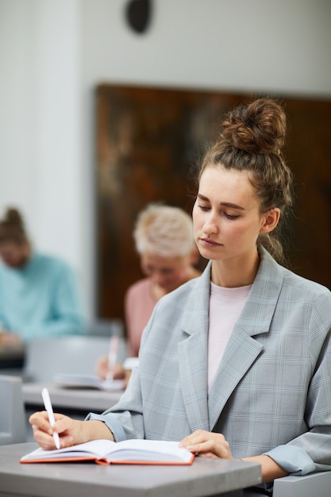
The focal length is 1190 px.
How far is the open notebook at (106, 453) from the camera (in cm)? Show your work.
Edges: (22, 456), (194, 456)
Actual span ≈ 33.1 cm
Span in pixels = 194 - 22 = 172 px
Depth = focal length × actual span / span in pixels = 1190 × 33.1 / 172 = 229.0 cm
